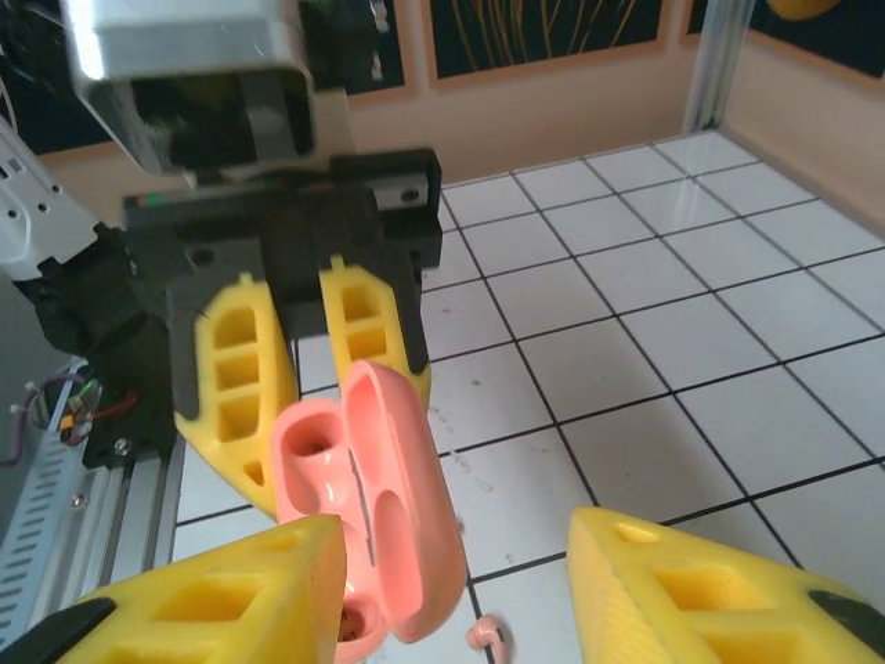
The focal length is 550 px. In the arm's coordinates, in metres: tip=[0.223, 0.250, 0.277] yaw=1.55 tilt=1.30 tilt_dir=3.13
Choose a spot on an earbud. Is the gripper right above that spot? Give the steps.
Earbud: at (484, 637)
Where the gripper would land: (458, 581)
Gap right in the image ≈ 0.005 m
Gap up in the image ≈ 0.073 m (as if seen from straight overhead; perspective puts the point's pixel below the landing spot)
Image right, in the arm's axes = (cos(yaw), sin(yaw)) = (cos(1.55), sin(1.55)) = (0.021, 1.000)
Image up, in the arm's axes = (-sin(yaw), cos(yaw)) = (-1.000, 0.021)
Move = gap right × image right + gap up × image up = 0.005 × (0.021, 1.000) + 0.073 × (-1.000, 0.021) = (-0.073, 0.007) m
New position = tip + move = (0.223, 0.250) + (-0.073, 0.007) = (0.150, 0.257) m
Distance to move = √((-0.073)² + 0.007²) = 0.073 m
Lined up (within 0.02 m)? 0.073 ≥ 0.02, so no
